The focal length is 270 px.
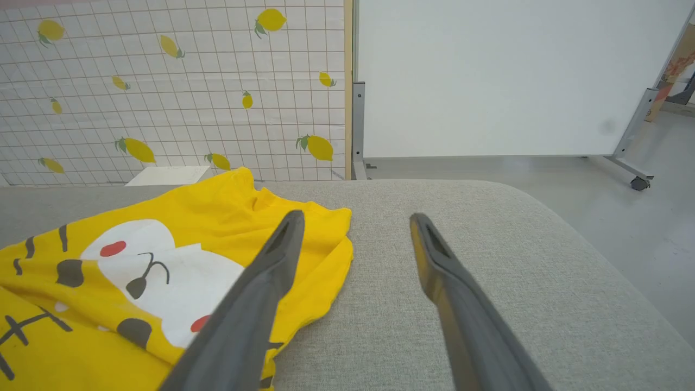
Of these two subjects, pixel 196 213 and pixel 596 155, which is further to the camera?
pixel 596 155

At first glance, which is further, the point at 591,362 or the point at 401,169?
the point at 401,169

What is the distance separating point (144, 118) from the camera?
79.2cm

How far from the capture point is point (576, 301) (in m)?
0.23

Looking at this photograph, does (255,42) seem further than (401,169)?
No

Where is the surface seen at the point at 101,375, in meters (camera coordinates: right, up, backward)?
(-0.157, -0.116, -0.160)

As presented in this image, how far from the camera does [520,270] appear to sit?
0.26m

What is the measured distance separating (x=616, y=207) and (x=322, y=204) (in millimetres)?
1133

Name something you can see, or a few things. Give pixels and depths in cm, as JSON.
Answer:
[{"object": "white sheet", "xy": [165, 174], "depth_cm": 84.8}, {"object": "lemon-print grid wall", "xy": [162, 82], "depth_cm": 73.6}]

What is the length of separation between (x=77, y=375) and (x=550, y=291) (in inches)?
14.43

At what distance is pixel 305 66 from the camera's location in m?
0.73

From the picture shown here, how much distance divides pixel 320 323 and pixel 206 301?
0.10 metres

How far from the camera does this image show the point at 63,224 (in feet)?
0.99

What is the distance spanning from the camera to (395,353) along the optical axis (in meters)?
0.19

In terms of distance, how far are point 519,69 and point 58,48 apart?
1402 mm

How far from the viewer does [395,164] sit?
1.12 metres

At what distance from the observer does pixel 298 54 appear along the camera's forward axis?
0.71 meters

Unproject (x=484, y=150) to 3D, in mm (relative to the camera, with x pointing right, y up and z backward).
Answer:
(554, 177, -1083)
